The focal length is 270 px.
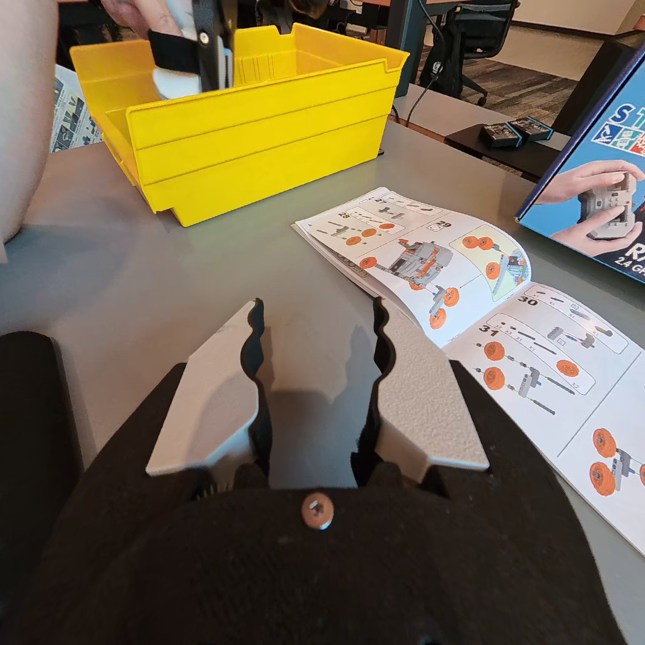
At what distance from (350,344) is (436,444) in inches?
5.11

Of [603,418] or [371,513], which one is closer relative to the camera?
[371,513]

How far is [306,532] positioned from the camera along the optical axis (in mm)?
47

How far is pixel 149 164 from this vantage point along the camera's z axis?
0.693 ft

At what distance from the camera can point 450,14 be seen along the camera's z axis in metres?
1.80

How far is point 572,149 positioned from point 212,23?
294mm

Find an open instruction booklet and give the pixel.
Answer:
(454, 296)

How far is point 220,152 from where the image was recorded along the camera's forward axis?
0.24 metres

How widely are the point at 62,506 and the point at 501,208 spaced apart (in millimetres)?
419

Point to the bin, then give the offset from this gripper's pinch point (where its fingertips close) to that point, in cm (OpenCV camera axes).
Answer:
[261, 146], offset (-5.6, -15.3, 10.3)

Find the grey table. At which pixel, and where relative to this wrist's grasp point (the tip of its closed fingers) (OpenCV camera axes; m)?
(174, 279), offset (-0.124, -0.024, 0.078)

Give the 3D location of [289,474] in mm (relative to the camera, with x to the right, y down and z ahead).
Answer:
(-18, 82, 147)

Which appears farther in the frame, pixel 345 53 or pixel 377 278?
pixel 345 53

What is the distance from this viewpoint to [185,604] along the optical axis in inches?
1.57

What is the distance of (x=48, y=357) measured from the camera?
6.94 inches

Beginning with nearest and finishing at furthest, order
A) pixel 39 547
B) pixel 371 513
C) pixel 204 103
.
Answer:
pixel 371 513 < pixel 39 547 < pixel 204 103

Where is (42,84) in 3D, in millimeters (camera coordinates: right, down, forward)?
(-206, -175, 199)

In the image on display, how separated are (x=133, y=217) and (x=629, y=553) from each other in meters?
0.43

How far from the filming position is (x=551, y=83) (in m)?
3.03

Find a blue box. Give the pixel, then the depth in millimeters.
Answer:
[593, 191], 208 millimeters

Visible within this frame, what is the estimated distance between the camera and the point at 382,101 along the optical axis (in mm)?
301

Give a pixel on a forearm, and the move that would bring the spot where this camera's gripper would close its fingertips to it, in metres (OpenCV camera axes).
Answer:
(20, 122), offset (-0.220, -0.134, 0.046)
